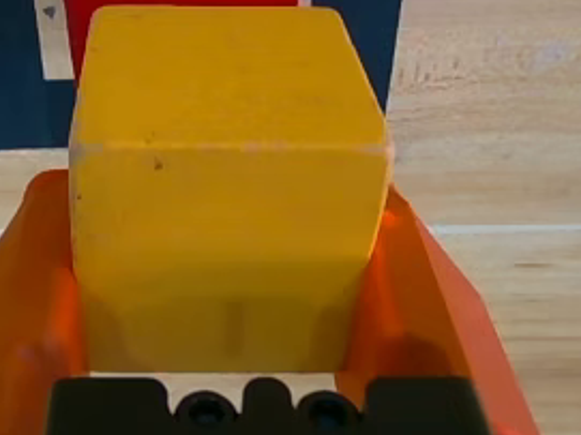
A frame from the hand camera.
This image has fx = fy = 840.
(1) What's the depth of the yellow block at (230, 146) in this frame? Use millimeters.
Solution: 101 millimeters
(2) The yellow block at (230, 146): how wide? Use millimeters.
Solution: 39 millimeters
